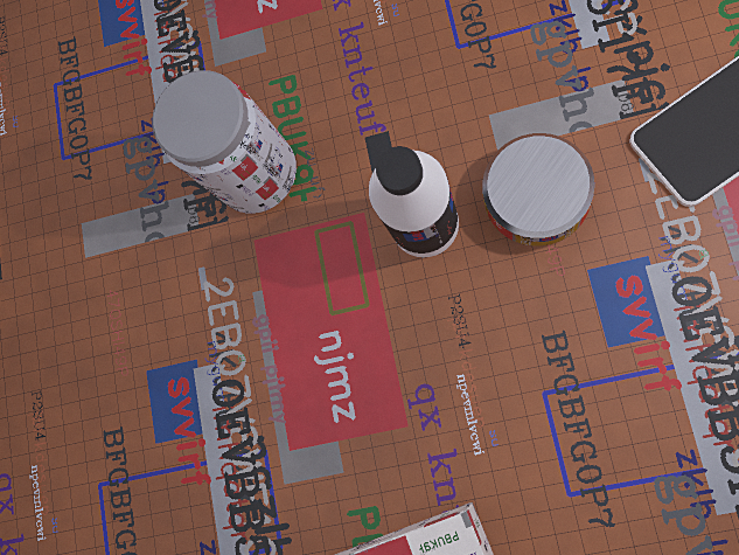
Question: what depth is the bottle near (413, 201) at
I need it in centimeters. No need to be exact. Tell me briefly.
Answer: About 53 cm.

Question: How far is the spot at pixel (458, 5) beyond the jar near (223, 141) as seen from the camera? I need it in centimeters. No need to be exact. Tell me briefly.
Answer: The gap is 13 cm.

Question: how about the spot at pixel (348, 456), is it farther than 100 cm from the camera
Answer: No.

